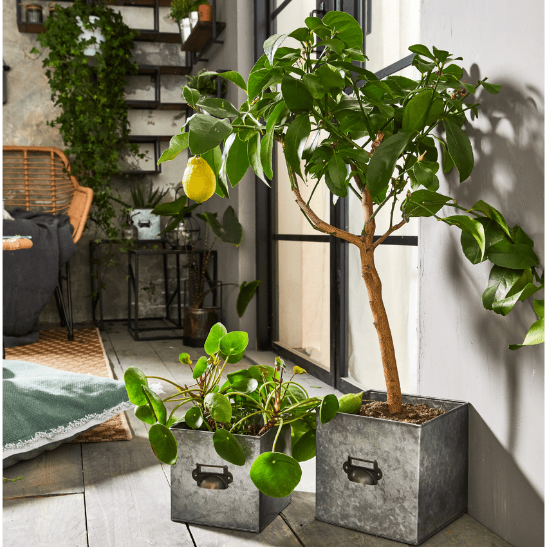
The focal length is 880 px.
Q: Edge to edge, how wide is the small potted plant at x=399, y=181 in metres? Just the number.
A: 0.64
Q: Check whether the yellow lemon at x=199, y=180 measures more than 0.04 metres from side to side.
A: yes
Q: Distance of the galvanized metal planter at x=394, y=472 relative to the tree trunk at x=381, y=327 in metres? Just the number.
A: 0.26
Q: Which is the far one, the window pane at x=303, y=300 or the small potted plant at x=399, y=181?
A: window pane
